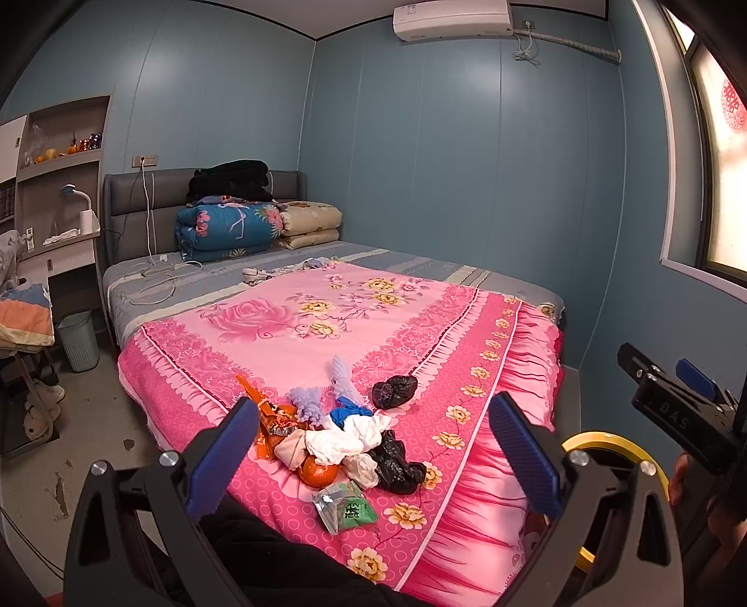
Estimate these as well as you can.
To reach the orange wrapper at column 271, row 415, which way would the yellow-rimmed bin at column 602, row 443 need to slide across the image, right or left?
Left.

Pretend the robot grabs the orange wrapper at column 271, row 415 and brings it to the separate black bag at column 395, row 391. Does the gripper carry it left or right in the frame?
Right.

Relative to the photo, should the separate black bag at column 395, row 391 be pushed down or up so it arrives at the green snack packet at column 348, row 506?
Down.

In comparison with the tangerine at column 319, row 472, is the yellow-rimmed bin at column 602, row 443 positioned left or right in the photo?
Right.

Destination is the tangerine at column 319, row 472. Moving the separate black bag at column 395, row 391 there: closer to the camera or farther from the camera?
Closer.

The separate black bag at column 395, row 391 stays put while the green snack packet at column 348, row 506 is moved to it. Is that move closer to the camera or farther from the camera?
Farther.

